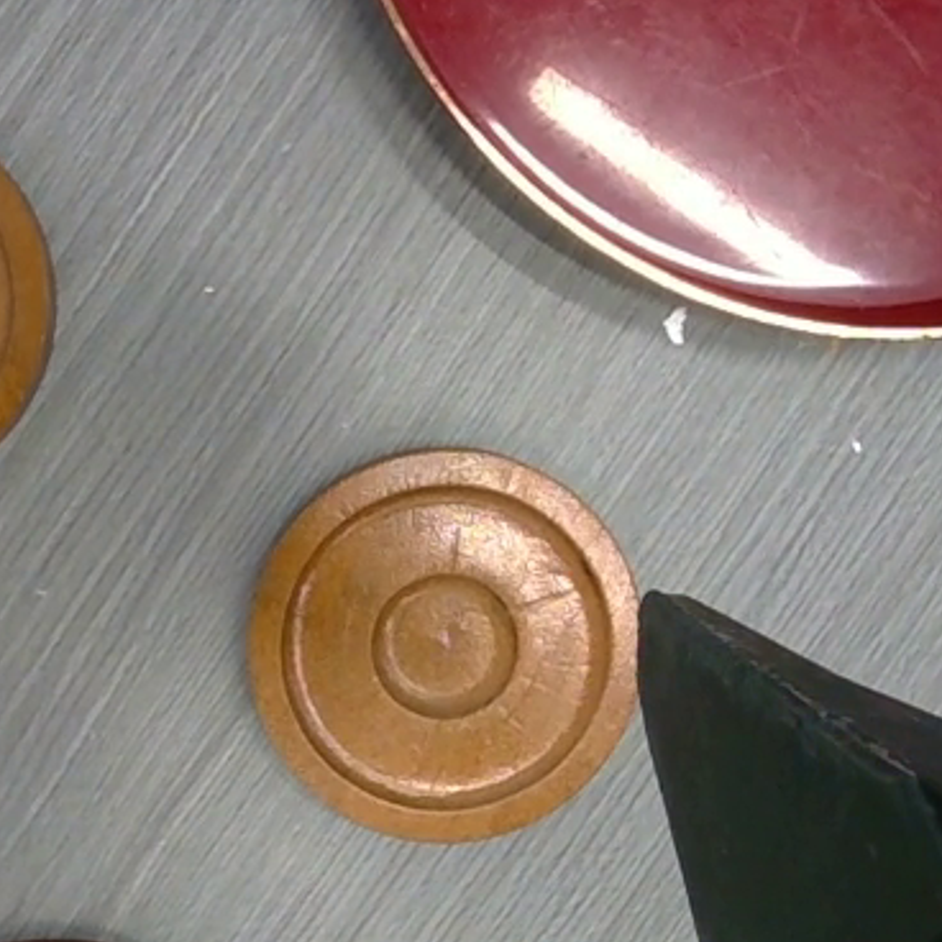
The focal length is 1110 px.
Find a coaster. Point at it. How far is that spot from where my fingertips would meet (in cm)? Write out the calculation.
Where the fingertips would meet: pixel (308, 608), depth: about 14.9 cm
Coaster: pixel (444, 607), depth: about 30.8 cm
Forward = object depth - fingertip depth = 30.8 - 14.9 = 15.9 cm
Right of the fingertips: about 3.5 cm
Down from the fingertips: about 1.9 cm
Distance = sqrt(forward^2 + right^2 + down^2) = sqrt(15.9^2 + 3.5^2 + 1.9^2) = 16.4 cm
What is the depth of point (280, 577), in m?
0.301
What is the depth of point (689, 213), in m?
0.307
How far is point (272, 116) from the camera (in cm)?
30.5
